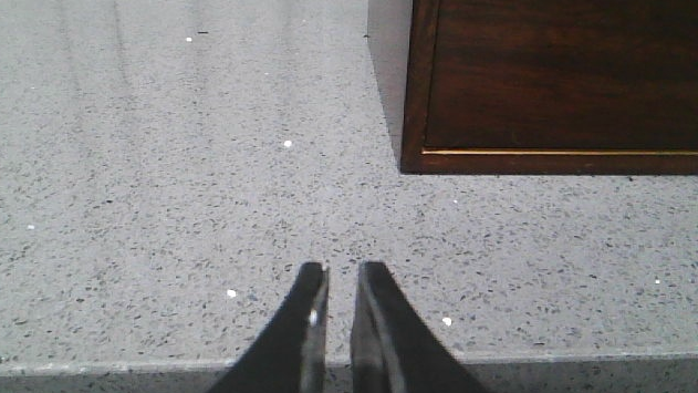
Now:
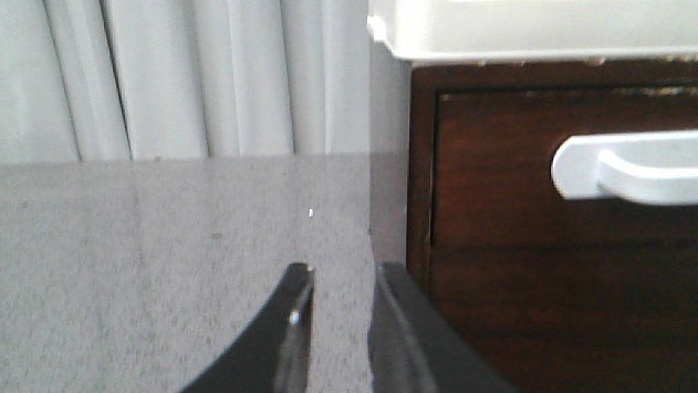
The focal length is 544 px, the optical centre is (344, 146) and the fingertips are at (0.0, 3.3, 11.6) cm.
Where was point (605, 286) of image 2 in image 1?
[638, 5]
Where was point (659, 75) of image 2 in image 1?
out of view
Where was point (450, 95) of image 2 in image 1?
out of view
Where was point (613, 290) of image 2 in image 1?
[645, 11]
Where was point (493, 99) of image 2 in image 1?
out of view
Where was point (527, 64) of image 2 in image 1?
out of view
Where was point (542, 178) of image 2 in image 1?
out of view
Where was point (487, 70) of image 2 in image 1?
out of view
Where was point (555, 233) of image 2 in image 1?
out of view
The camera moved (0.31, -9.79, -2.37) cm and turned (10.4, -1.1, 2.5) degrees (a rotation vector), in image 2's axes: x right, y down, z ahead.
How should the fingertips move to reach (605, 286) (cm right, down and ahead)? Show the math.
Match in image 1: (638, 5)
Lens distortion: small
With the camera's turn undone = (638, 5) rotated by (-10.4, 1.1, -2.5) degrees = (638, 93)
Disparity in y = 93 - 286 = -193 px
Pixels from centre = 93 - 146 = -53 px
Depth = (focal length * move down - pixels from centre * move ahead) / disparity = (544 * (-9.79) - (-53) * (-2.37)) / (-193) = (-5325.76 - 125.61) / (-193) = -5451.37 / (-193) = 28.2 cm
Right of the camera: about 13.4 cm
Down from the camera: about 7.2 cm
Offset = (right, down, depth) - fingertips = (13.4, 7.2, 28.2) - (0.0, 3.3, 11.6) = (13.4, 3.9, 16.6) cm
If I closed now, would that point be between the fingertips? no
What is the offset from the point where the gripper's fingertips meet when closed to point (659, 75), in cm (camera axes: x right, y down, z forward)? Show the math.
Match in image 1: out of view, so can't triangulate
Estimated depth: about 25.6 cm
Right of the camera: about 14.6 cm
Down from the camera: about -3.3 cm
Offset = (right, down, depth) - fingertips = (14.6, -3.3, 25.6) - (0.0, 3.3, 11.6) = (14.6, -6.6, 14.0) cm
If I closed now, would that point be between the fingertips? no
